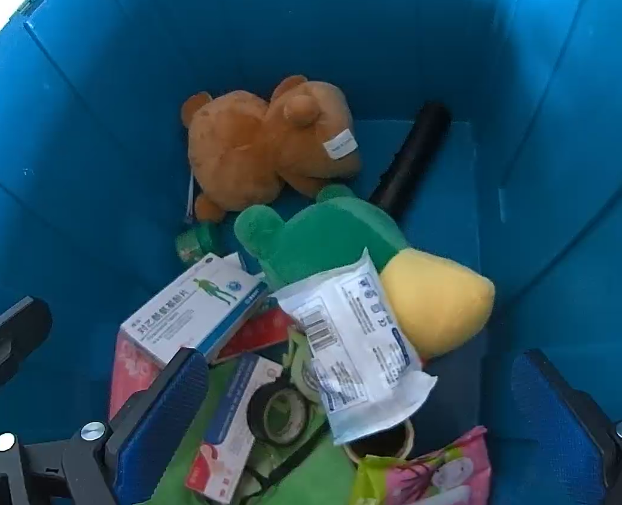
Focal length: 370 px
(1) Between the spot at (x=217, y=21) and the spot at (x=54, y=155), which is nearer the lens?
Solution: The spot at (x=54, y=155).
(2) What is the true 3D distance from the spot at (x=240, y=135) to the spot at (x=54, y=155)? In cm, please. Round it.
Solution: Roughly 17 cm.
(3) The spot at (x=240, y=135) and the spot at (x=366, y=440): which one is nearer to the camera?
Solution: The spot at (x=366, y=440).
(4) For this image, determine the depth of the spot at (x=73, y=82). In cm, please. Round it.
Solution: Roughly 23 cm.
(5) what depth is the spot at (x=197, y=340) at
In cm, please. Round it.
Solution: Roughly 26 cm.
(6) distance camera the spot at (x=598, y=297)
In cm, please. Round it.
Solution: Roughly 13 cm.
